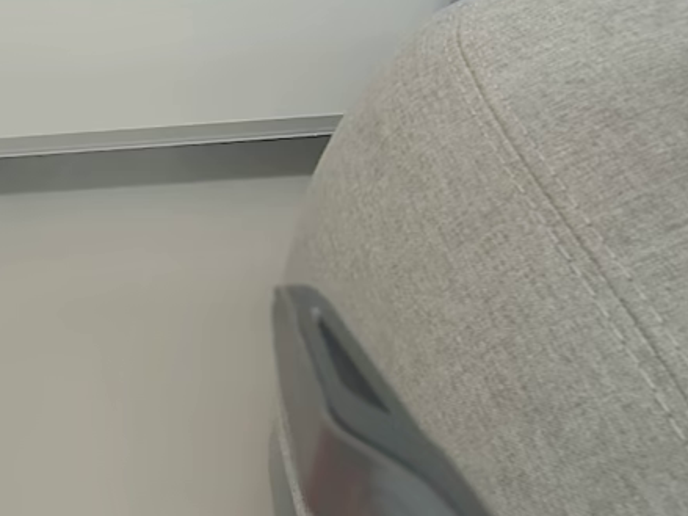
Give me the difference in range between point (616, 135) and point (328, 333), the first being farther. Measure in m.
0.135
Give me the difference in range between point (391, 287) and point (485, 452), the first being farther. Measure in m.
0.045
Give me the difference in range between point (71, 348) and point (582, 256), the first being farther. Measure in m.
0.323
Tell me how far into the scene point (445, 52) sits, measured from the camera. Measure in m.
0.292
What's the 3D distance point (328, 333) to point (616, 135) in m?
0.159
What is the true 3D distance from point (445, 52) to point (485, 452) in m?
0.142
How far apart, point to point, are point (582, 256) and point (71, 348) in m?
0.416
